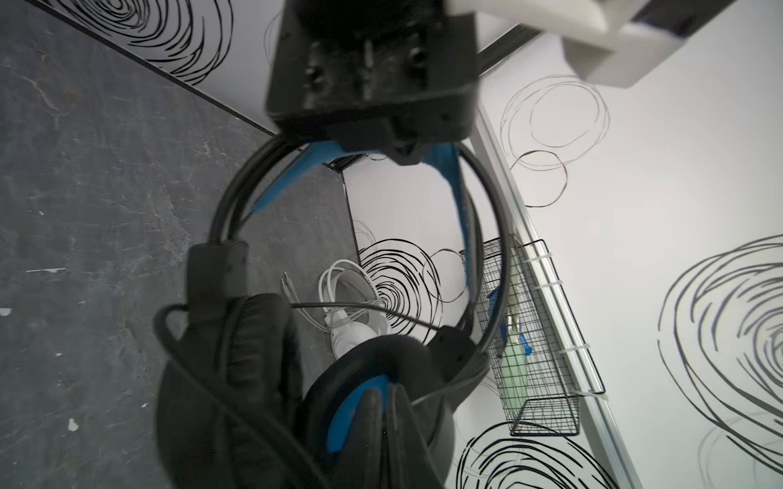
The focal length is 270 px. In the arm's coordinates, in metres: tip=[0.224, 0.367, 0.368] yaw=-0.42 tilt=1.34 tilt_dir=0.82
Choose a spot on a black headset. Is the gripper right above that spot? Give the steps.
Black headset: at (262, 381)
Where the gripper would land: (60, 460)
Gap right in the image ~ -0.006 m (measured parallel to the ground, though from here the point appears right of the landing spot)
Gap up in the image ~ 0.014 m
Image right, in the arm's axes = (cos(yaw), sin(yaw)) = (cos(-0.42), sin(-0.42)) = (0.913, -0.408)
Image up, in the arm's axes = (-sin(yaw), cos(yaw)) = (0.408, 0.913)
Move = gap right * image right + gap up * image up = -0.006 * (0.913, -0.408) + 0.014 * (0.408, 0.913) = (0.000, 0.015) m
Target = tip + move = (0.224, 0.367) + (0.000, 0.015) = (0.224, 0.382) m
Length of the move = sqrt(0.000**2 + 0.015**2) = 0.015 m
Lined up (within 0.02 m)? 0.015 < 0.02, so yes
